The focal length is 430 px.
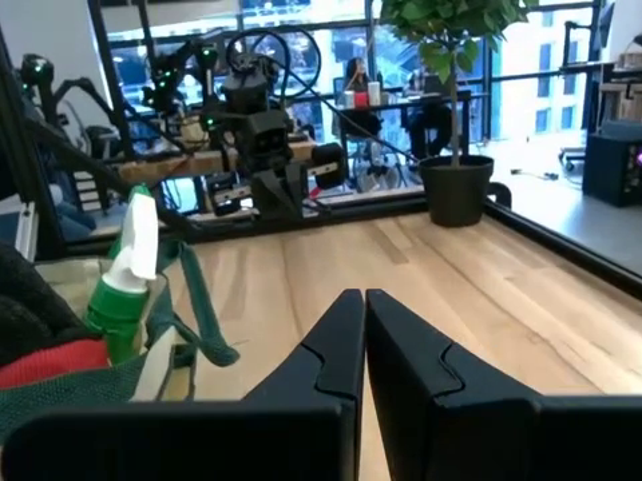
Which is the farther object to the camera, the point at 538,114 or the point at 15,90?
the point at 538,114

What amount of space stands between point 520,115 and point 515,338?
454.7 centimetres

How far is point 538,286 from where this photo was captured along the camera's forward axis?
1.594 ft

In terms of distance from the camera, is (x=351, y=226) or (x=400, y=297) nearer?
(x=400, y=297)

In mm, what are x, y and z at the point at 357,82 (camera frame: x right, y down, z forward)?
(362, -1550, 4250)

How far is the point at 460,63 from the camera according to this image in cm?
58.6

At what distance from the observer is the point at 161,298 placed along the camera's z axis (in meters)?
0.24

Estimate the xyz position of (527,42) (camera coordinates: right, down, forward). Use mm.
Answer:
(1971, -1892, 4077)

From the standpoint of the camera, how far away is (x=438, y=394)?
6.1 centimetres

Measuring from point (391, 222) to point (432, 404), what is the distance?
692 mm

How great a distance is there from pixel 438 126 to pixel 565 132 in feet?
4.14

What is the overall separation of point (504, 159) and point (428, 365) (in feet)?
15.51

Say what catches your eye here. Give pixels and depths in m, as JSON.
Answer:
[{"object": "spray bottle", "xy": [125, 286], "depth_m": 0.256}, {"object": "gloves", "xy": [39, 360], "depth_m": 0.195}]

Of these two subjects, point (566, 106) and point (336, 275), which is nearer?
point (336, 275)

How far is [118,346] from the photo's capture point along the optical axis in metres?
0.25

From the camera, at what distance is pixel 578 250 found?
0.53 meters

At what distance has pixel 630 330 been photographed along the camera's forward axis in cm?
39.1

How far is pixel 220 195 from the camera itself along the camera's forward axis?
56.8 centimetres
